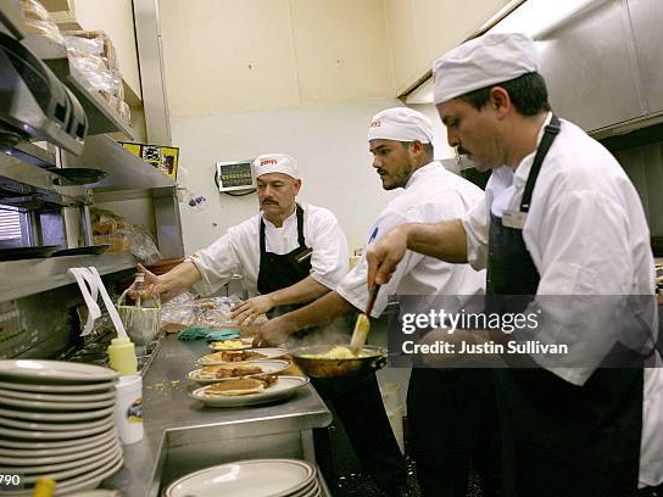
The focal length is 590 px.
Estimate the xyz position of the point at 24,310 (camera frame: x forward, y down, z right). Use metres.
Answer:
(1.77, 0.19, -0.92)

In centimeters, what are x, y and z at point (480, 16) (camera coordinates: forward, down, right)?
(316, -123, 79)

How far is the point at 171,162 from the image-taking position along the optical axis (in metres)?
4.16

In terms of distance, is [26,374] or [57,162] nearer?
[26,374]

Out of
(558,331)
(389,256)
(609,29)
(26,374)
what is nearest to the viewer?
(26,374)

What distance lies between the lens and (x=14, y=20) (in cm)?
96

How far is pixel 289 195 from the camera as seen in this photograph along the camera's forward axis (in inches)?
129

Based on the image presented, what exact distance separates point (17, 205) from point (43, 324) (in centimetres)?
69

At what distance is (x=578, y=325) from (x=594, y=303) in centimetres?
6

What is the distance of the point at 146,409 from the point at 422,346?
756mm

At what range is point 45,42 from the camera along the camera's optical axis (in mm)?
1367

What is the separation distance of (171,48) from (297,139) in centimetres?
121

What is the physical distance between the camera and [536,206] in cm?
128

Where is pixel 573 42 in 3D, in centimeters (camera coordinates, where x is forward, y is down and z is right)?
(295, -102, 119)

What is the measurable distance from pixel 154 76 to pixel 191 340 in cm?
262

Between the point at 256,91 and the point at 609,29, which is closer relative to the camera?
the point at 609,29

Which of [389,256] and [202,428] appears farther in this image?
[389,256]

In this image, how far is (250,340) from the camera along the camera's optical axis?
2.46 m

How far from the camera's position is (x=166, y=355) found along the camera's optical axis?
2322mm

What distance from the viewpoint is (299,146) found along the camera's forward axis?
4.68m

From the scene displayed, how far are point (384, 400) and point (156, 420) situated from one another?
198cm

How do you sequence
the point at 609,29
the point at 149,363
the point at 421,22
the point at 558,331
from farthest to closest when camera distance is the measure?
the point at 421,22 > the point at 609,29 > the point at 149,363 > the point at 558,331

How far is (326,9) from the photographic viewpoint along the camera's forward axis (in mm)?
4766
